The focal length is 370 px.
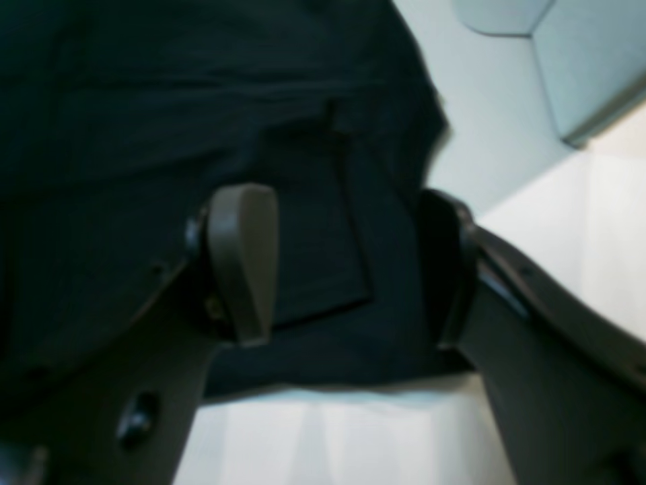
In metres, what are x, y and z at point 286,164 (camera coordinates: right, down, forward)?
(-0.024, -0.052, 0.246)

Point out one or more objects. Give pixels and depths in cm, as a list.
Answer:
- dark cloth (83, 102): 25.1 cm

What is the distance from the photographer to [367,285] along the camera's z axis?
8.73 inches

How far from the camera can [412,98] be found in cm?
27.0

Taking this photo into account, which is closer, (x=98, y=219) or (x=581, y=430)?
(x=581, y=430)

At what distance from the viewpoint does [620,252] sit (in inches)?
9.46

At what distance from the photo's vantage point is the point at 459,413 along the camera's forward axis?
0.201 m

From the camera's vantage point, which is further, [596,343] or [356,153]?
[356,153]

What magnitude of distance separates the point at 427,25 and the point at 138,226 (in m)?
0.265

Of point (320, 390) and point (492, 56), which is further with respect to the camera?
point (492, 56)

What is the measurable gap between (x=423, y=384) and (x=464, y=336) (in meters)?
0.126

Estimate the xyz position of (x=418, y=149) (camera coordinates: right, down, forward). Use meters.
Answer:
(0.068, -0.065, 0.256)

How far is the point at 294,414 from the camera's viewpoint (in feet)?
0.645

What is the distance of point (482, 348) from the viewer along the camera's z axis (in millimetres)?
84

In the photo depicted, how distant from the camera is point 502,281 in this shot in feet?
0.247

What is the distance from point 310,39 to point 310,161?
0.105 m

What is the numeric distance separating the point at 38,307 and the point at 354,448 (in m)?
0.185

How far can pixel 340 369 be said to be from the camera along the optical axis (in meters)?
0.205
